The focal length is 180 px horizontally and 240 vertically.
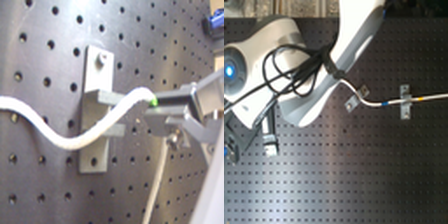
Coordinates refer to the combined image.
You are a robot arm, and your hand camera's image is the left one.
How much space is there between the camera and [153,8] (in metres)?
0.222

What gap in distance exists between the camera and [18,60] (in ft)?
0.422

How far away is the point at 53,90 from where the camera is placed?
146 millimetres

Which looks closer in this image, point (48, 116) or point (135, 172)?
point (48, 116)

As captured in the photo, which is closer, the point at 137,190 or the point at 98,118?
the point at 98,118

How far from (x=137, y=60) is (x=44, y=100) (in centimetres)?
10.9

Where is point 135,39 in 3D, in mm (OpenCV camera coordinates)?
(25, -63, 202)

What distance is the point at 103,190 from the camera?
0.176 meters

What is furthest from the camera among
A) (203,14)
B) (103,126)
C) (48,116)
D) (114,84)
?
(203,14)

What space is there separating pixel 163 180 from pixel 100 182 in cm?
10.0

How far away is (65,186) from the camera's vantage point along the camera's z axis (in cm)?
15.2

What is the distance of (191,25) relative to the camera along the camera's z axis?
0.919ft

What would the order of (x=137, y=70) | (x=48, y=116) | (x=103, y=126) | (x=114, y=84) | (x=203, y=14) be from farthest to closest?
1. (x=203, y=14)
2. (x=137, y=70)
3. (x=114, y=84)
4. (x=48, y=116)
5. (x=103, y=126)

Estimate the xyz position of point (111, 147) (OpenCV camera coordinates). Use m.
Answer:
(-0.003, 0.026, 0.181)

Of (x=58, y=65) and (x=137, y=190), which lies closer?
(x=58, y=65)

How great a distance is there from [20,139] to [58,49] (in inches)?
2.53

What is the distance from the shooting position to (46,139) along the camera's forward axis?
14.3 cm

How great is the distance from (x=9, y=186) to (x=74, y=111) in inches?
2.87

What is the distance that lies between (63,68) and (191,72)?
210 mm

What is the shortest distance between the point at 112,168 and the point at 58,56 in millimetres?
96

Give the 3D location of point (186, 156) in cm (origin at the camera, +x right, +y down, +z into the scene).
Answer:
(11.2, 5.0, 26.5)

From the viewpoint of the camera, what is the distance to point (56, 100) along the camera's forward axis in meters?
0.148

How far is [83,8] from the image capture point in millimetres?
162
